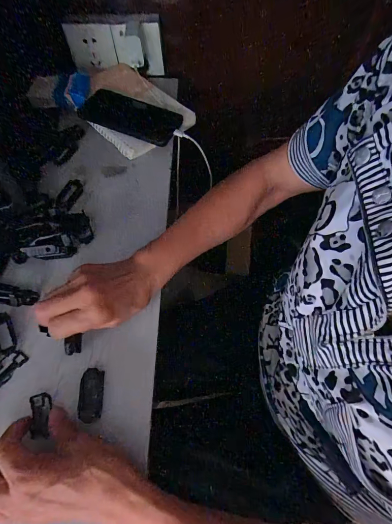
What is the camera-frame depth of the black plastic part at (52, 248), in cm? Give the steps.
Edges: (19, 249), (76, 244)
Actual size across the line of sight ≈ 7.2 cm
Size in pixels = sqrt((76 - 19)^2 + (249 - 244)^2) = 57 px
Focal length ≈ 300 px
Distance = focal length * actual size / size in pixels = 300 * 7.2 / 57 = 37.9 cm
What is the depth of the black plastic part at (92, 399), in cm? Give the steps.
Edges: (93, 367), (88, 424)
Actual size across the line of sight ≈ 5.9 cm
Size in pixels = sqrt((93 - 88)^2 + (424 - 367)^2) = 57 px
Distance = focal length * actual size / size in pixels = 300 * 5.9 / 57 = 31.1 cm
